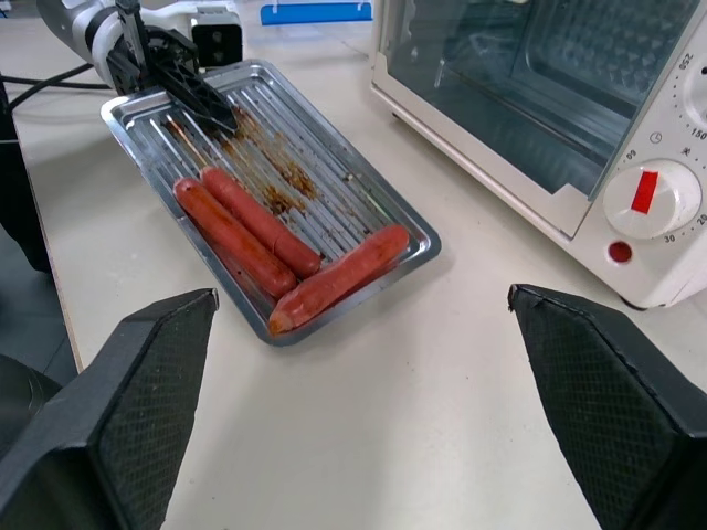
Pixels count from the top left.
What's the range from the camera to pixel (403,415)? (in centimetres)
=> 22.4
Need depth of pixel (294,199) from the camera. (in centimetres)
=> 32.4
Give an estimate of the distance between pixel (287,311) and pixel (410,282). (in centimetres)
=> 9.1
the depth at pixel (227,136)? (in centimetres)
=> 34.1
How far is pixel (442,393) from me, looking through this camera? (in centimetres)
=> 23.3
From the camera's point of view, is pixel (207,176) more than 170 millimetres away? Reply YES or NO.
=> YES
